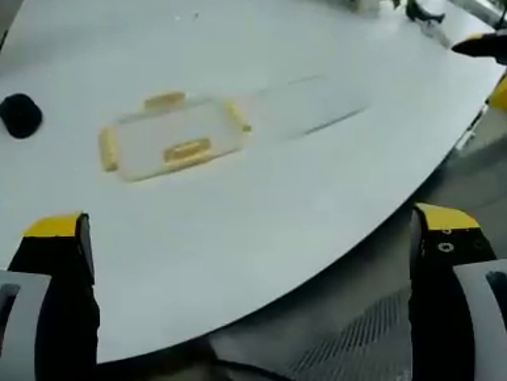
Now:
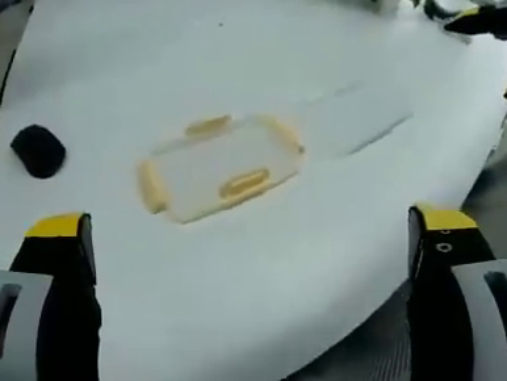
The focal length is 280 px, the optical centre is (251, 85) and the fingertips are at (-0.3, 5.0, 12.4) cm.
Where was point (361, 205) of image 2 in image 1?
[299, 184]
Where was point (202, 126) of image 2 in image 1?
[158, 100]
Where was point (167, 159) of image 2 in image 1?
[125, 128]
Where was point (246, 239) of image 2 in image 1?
[182, 201]
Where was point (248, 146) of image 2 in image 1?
[198, 122]
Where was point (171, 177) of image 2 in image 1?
[124, 142]
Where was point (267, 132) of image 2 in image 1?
[217, 111]
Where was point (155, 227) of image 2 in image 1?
[106, 184]
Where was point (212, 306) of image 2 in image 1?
[143, 257]
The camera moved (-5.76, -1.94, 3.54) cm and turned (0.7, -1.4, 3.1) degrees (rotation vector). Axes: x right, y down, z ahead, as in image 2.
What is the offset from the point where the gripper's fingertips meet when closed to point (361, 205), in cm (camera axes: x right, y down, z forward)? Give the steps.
Match in image 1: (299, 184)
Lens distortion: too large to triangulate
Depth ≈ 29.5 cm
Right of the camera ≈ 13.3 cm
Down from the camera ≈ 14.5 cm
From the fingertips = (right, down, depth) - fingertips = (13.3, 14.5, 29.5) - (-0.3, 5.0, 12.4) = (13.6, 9.5, 17.1) cm
Would closing now pinch that exact spot? no
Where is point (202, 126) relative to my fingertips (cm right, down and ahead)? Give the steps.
Match in image 1: (158, 100)
Lens distortion: too large to triangulate
Depth ≈ 34.9 cm
Right of the camera ≈ -6.2 cm
Down from the camera ≈ 5.3 cm
From the fingertips = (right, down, depth) - fingertips = (-6.2, 5.3, 34.9) - (-0.3, 5.0, 12.4) = (-5.9, 0.3, 22.5) cm
Would closing now pinch that exact spot? no
